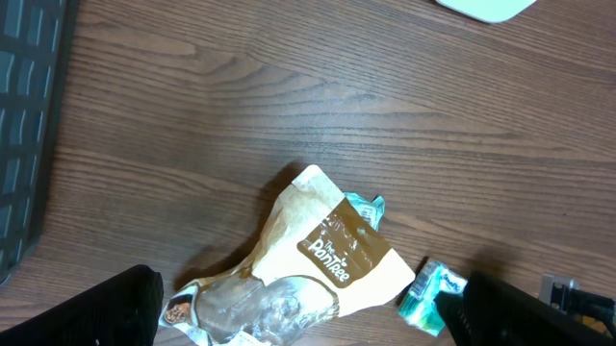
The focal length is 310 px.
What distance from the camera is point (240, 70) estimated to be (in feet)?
1.01

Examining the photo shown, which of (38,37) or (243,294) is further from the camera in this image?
(243,294)

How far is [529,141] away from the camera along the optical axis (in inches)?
14.51

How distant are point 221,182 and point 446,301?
11.04 inches

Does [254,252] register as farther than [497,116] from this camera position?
No

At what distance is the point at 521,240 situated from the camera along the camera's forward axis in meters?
0.39

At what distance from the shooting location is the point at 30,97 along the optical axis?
22.9 cm

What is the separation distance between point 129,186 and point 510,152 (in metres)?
0.42

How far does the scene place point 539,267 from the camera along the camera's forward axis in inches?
15.60

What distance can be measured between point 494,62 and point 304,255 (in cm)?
29.7

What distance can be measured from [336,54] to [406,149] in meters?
0.13

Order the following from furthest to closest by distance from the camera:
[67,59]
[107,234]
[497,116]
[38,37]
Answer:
[497,116] → [107,234] → [67,59] → [38,37]

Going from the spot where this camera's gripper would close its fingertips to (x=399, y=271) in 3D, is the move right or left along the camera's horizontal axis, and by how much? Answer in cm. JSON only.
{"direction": "right", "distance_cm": 8.9}

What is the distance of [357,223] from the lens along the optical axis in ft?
0.94

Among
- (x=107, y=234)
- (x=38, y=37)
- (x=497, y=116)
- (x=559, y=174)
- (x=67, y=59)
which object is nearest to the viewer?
(x=38, y=37)

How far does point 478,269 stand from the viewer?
0.38m

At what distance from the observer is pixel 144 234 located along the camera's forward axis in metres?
0.32

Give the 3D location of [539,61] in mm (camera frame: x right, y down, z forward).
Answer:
(265, -129, 356)

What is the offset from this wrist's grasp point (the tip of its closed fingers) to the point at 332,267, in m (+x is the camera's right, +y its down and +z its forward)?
(0.022, 0.052, 0.191)

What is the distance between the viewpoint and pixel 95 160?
11.83 inches

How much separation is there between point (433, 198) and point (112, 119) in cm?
34.8

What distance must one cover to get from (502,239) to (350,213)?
0.744ft

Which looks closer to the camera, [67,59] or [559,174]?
[67,59]

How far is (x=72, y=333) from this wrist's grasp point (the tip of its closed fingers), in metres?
0.06

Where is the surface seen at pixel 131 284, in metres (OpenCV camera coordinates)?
(-0.048, 0.030, 0.084)

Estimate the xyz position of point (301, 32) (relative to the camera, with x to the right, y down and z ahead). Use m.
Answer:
(-0.008, -0.142, 0.313)

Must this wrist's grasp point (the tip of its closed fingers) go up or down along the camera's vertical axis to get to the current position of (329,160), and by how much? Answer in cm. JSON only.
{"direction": "up", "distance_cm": 4.8}
